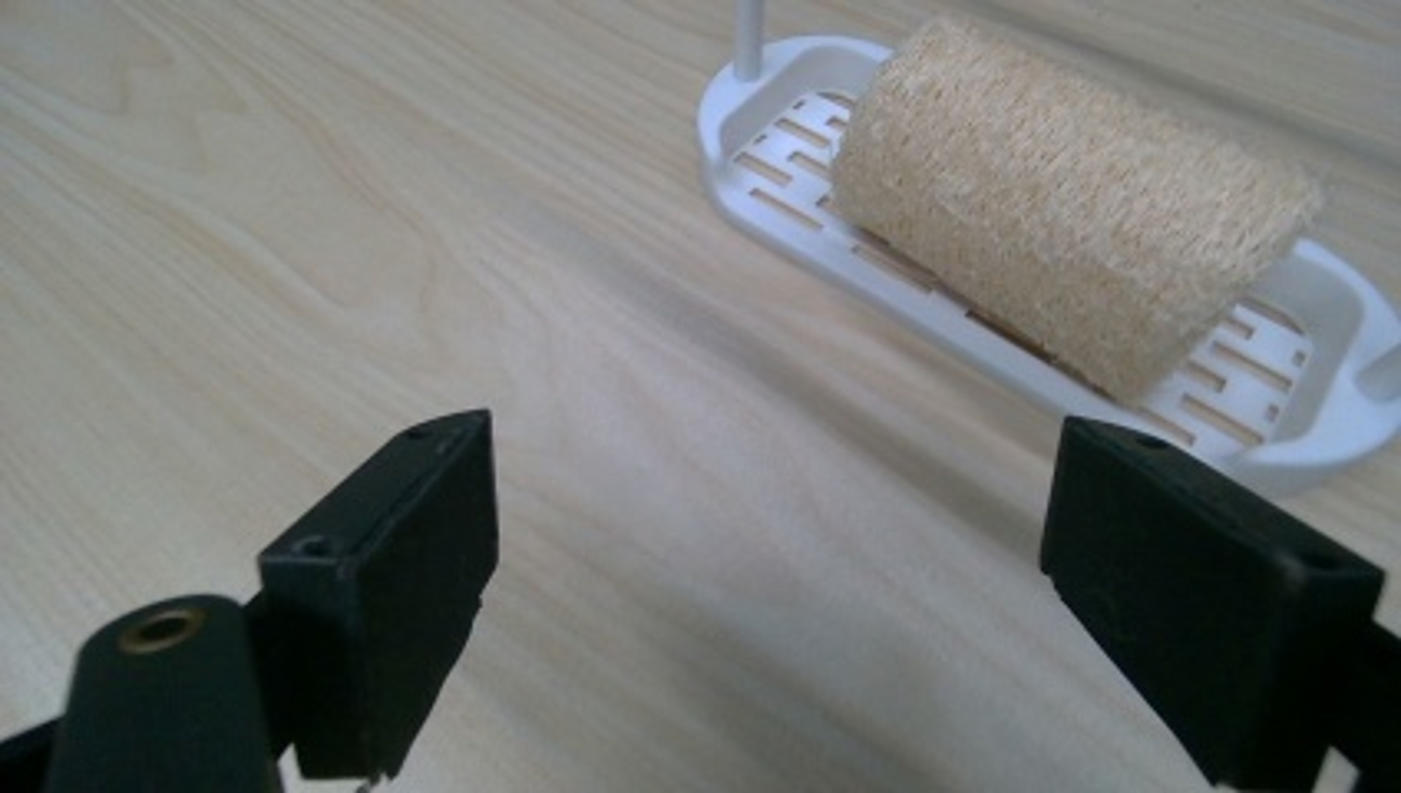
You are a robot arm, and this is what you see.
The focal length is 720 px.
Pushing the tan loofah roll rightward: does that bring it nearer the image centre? no
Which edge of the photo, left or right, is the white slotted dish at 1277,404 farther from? left
